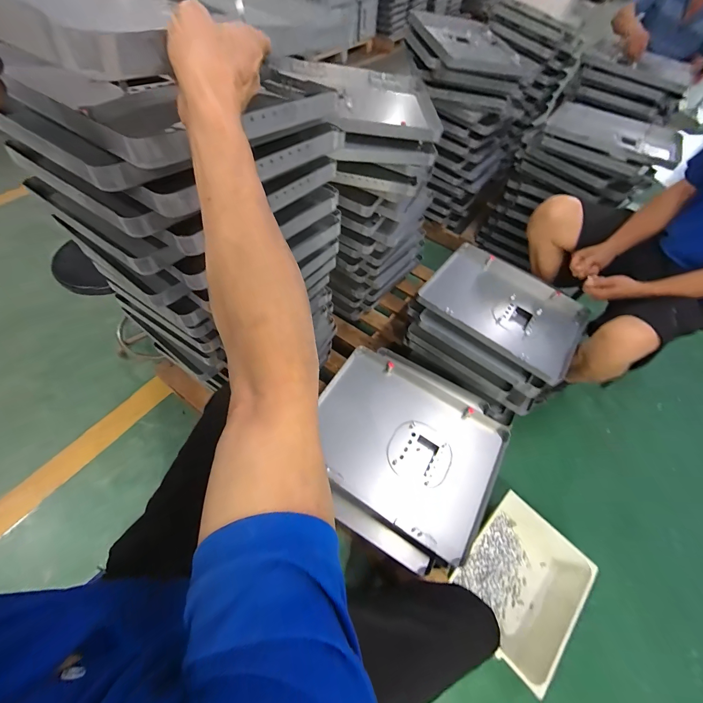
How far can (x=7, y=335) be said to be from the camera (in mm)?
1240

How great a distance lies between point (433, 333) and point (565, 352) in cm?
36.6

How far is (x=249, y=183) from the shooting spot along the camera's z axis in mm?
240

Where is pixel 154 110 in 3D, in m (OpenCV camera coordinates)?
(-0.289, -0.355, 0.458)

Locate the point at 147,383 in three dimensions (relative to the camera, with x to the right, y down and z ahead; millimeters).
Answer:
(-772, 122, 1177)

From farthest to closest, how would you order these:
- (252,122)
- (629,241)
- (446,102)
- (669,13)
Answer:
1. (669,13)
2. (446,102)
3. (629,241)
4. (252,122)

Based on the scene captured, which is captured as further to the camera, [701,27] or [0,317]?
[701,27]

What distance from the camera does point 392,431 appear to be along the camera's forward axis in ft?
2.613

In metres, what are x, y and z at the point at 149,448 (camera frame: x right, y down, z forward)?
(-0.671, 0.323, 1.036)

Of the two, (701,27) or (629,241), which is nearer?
(629,241)

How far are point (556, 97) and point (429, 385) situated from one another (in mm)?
2040

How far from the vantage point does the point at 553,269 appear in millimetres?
1065

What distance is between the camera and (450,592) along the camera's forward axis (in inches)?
22.51

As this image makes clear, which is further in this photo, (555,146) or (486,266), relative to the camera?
(555,146)

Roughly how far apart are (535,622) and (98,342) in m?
1.794

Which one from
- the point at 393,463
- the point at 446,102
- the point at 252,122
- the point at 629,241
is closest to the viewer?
the point at 252,122

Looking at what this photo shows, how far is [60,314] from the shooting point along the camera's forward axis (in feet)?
4.396

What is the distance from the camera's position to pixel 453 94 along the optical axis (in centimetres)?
119.0

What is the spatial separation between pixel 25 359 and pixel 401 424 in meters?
1.397

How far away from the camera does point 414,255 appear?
4.282 ft

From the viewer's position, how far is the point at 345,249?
3.322 feet

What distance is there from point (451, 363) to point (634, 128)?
4.285ft

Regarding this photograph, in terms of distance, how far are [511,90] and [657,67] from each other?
822mm
